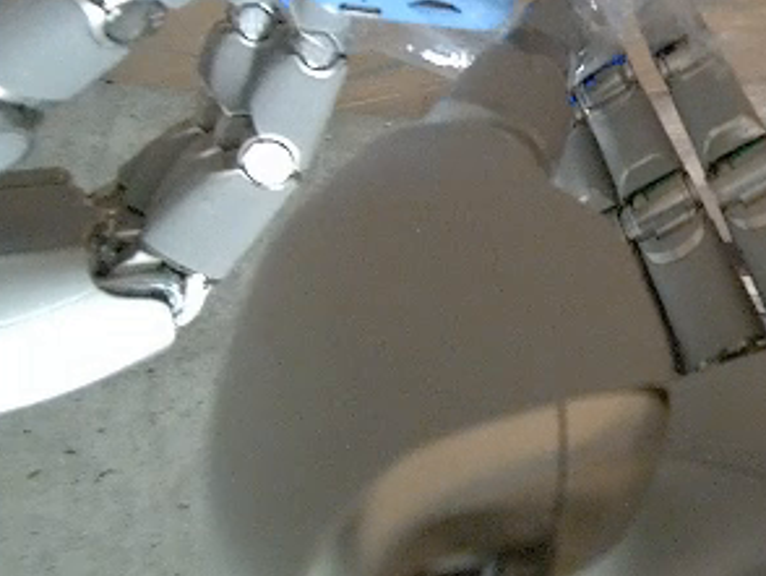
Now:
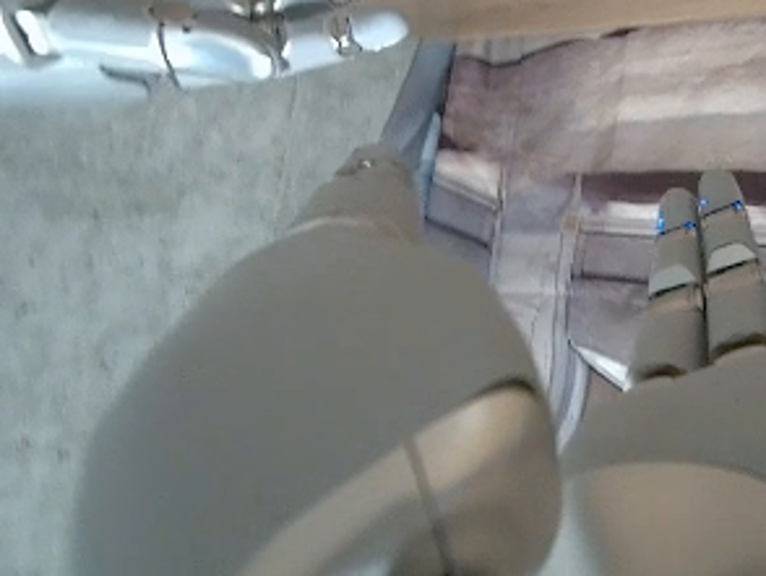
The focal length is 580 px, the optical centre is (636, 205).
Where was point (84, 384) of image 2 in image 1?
[169, 528]
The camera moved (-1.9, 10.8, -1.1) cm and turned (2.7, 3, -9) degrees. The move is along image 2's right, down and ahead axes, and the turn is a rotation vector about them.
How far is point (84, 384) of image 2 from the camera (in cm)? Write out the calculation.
In image 1: (169, 528)
Lens distortion: small, but non-square pixels can throw off triangulation
Estimated depth ≈ 66.6 cm
